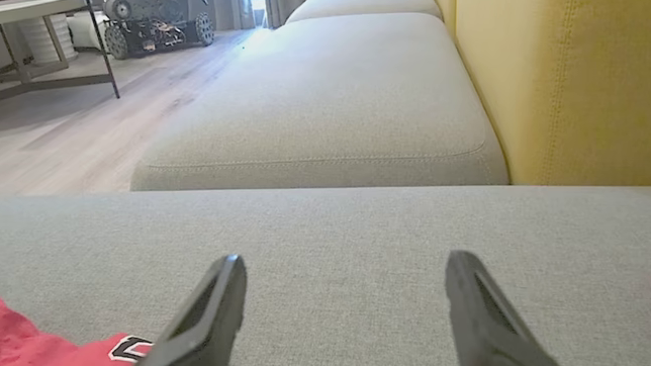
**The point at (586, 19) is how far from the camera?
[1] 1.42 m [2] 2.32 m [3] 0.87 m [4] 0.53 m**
4

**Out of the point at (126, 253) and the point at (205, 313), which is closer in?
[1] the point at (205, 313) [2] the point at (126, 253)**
1

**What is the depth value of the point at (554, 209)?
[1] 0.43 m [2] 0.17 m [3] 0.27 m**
1

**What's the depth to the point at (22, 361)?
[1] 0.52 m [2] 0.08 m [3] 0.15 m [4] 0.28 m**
4

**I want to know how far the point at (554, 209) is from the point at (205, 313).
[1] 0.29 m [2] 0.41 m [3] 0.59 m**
2

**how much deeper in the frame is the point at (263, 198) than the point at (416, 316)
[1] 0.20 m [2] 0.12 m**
1

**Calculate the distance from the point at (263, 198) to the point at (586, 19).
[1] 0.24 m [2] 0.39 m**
2

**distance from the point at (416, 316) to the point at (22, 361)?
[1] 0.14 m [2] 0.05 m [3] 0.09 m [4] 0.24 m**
4

